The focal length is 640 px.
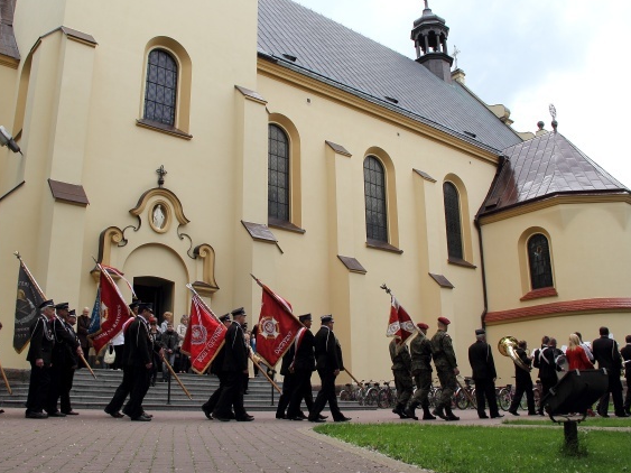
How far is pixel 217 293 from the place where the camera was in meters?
17.3

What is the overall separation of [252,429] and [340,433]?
1.36 meters

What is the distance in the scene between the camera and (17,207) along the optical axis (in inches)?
572

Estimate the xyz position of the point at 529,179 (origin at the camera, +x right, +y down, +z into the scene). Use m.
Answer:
(9.50, -2.52, 28.85)

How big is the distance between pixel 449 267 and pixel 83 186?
641 inches

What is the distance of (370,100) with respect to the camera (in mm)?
25281

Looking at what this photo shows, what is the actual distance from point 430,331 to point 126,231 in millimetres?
13288

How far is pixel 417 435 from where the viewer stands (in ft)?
25.5

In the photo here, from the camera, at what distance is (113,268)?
49.4ft

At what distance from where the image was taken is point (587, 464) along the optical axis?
5.53 meters

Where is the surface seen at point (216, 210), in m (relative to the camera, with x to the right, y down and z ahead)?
(-2.79, -0.74, 17.97)

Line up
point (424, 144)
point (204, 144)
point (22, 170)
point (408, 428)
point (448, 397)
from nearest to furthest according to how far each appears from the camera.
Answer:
1. point (408, 428)
2. point (448, 397)
3. point (22, 170)
4. point (204, 144)
5. point (424, 144)

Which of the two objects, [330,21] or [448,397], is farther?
[330,21]

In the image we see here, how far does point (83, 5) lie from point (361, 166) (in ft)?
38.1

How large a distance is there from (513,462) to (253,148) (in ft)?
47.2

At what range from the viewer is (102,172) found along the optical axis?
16102 millimetres

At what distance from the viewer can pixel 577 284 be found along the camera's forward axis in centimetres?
2533

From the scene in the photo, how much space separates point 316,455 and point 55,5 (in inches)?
605

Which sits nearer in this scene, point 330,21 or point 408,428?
point 408,428

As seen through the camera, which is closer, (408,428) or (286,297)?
(408,428)

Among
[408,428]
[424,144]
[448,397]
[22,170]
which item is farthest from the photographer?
[424,144]

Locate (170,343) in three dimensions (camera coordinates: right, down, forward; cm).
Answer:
(-339, 251, 1489)

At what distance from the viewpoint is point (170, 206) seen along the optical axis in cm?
1696
